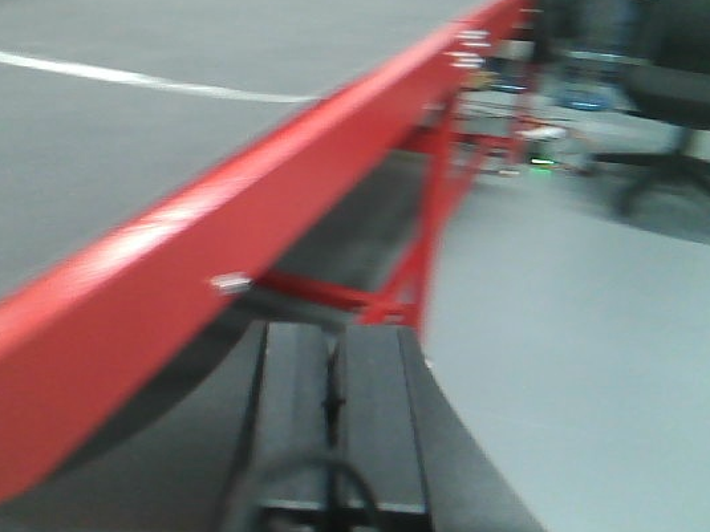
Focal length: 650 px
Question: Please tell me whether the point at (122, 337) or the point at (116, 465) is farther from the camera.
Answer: The point at (122, 337) is deeper.

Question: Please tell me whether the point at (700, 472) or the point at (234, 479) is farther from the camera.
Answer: The point at (700, 472) is deeper.

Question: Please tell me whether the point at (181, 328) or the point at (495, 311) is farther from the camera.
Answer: The point at (495, 311) is deeper.

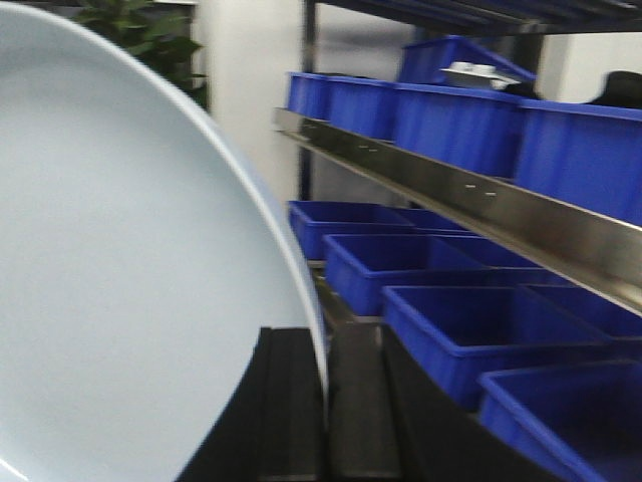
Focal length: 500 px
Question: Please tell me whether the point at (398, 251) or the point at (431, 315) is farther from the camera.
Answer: The point at (398, 251) is deeper.

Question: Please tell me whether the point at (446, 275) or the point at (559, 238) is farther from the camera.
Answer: The point at (446, 275) is deeper.

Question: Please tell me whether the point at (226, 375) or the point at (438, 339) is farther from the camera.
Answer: The point at (438, 339) is deeper.

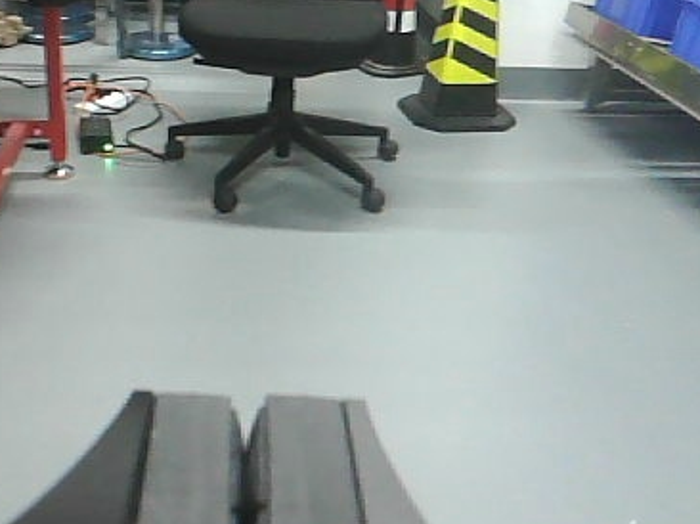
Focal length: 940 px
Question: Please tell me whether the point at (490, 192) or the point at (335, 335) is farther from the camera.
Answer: The point at (490, 192) is deeper.

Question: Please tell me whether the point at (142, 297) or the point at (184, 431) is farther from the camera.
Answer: The point at (142, 297) is deeper.

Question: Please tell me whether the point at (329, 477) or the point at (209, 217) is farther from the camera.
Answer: The point at (209, 217) is deeper.

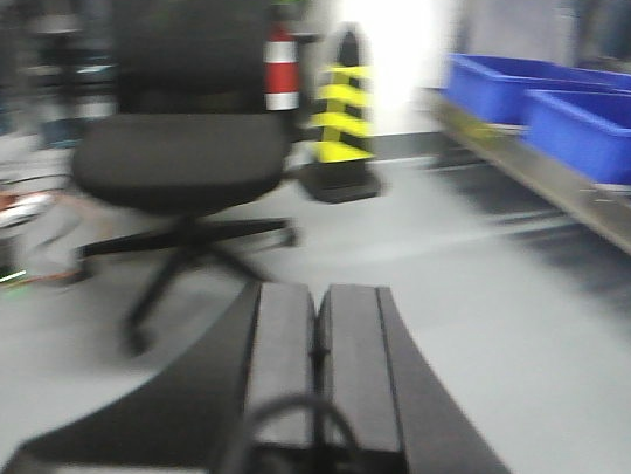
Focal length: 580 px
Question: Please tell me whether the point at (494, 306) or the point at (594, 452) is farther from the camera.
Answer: The point at (494, 306) is deeper.

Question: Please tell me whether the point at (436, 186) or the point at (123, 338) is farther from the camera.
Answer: The point at (436, 186) is deeper.

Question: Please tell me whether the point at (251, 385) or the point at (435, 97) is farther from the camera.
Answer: The point at (435, 97) is deeper.

